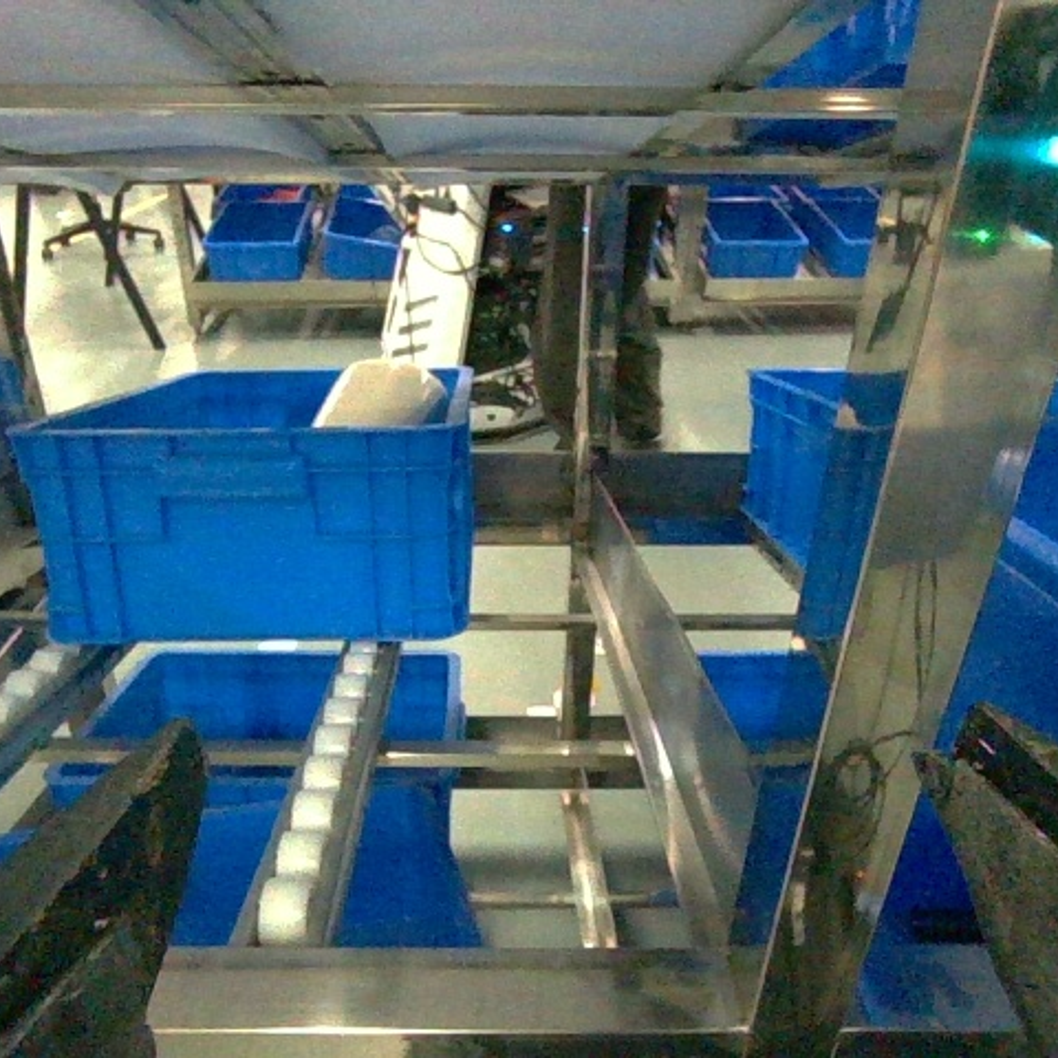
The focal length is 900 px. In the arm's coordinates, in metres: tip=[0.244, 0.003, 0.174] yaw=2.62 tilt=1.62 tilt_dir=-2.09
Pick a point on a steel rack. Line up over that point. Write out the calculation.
Steel rack: pixel (924, 441)
Spot straight below the gripper: below the picture
Offset right in the picture ≈ 0.099 m
Offset up in the picture ≈ 0.137 m
Picture right, in the arm's axes = (cos(yaw), sin(yaw)) = (cos(2.62), sin(2.62)) = (-0.867, 0.498)
Picture up, in the arm's axes = (-sin(yaw), cos(yaw)) = (-0.498, -0.867)
Move = offset right × picture right + offset up × picture up = 0.099 × (-0.867, 0.498) + 0.137 × (-0.498, -0.867) = (-0.154, -0.069) m
Target = tip + move = (0.244, 0.003) + (-0.154, -0.069) = (0.090, -0.066) m
Length of the move = √((-0.154)² + (-0.069)²) = 0.169 m
Lined up to begin with (within 0.02 m)? 0.169 ≥ 0.02, so no
